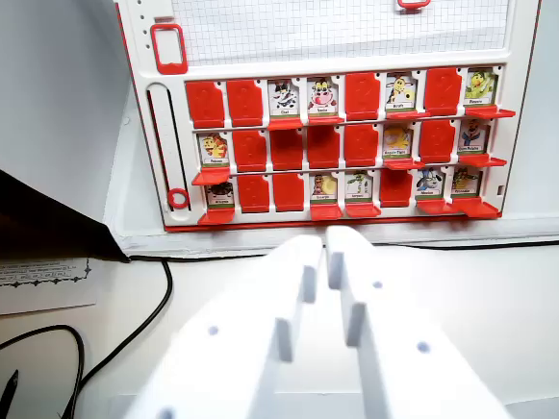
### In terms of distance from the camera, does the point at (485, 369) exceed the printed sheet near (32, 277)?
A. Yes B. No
B

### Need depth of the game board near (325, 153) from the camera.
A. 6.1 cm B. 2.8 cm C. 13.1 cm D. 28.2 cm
D

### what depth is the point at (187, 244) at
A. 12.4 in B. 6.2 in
A

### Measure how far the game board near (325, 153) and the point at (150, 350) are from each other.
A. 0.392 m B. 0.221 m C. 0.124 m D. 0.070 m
B

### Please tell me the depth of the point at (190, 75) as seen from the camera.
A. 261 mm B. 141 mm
A

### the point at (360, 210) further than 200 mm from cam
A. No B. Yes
B

